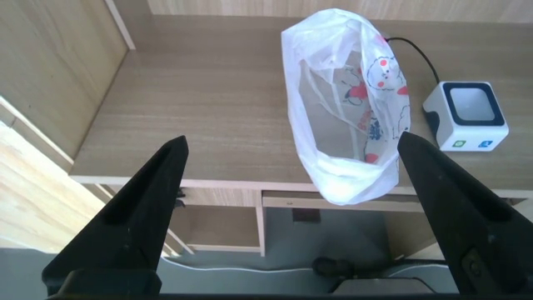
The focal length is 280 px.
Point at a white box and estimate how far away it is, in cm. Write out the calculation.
Position in the image: (463, 113)
Edge pixels: (465, 82), (465, 151)
Size in the image = 151 - 82 = 69 px
Real size ≈ 12.1 cm
Distance from the camera = focal length × real size / size in the image = 280 × 12.1 / 69 = 49.1 cm
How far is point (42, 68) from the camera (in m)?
0.41
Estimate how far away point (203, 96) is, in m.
0.55
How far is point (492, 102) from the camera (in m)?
0.46
